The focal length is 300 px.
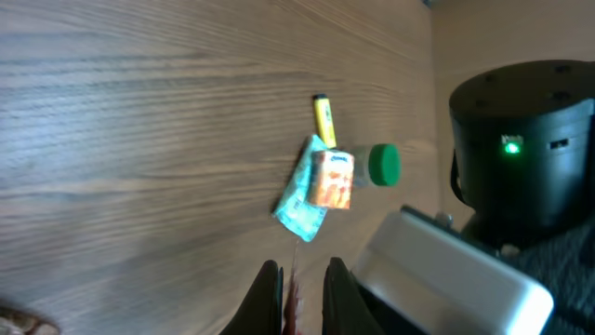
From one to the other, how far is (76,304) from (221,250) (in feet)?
0.440

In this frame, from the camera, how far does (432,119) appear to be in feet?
2.846

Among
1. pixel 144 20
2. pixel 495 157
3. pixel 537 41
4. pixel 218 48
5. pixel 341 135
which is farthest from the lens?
pixel 537 41

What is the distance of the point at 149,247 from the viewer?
0.903 feet

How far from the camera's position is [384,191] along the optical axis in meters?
0.628

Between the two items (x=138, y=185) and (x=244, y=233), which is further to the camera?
(x=244, y=233)

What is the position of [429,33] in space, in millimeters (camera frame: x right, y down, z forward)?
(377, -388, 859)

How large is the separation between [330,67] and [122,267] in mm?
397

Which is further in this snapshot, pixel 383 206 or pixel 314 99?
pixel 383 206

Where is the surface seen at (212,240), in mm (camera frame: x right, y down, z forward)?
(-93, 78, 325)

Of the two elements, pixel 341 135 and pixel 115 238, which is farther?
pixel 341 135

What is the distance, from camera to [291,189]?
39.8 cm

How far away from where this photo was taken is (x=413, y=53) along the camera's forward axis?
30.00 inches

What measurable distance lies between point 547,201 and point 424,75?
0.773 m

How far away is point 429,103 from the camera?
0.849m

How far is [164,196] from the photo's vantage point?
0.287 m

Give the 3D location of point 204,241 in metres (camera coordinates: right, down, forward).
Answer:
(-0.099, 0.077, 0.318)

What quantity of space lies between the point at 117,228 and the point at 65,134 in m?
0.085

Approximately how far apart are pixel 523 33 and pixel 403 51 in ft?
1.016

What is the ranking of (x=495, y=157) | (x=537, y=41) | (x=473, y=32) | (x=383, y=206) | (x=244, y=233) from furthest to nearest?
(x=473, y=32) > (x=537, y=41) > (x=383, y=206) > (x=244, y=233) > (x=495, y=157)

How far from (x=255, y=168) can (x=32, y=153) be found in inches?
8.24

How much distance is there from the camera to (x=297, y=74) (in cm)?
42.9

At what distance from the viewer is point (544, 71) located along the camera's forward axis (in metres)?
0.136
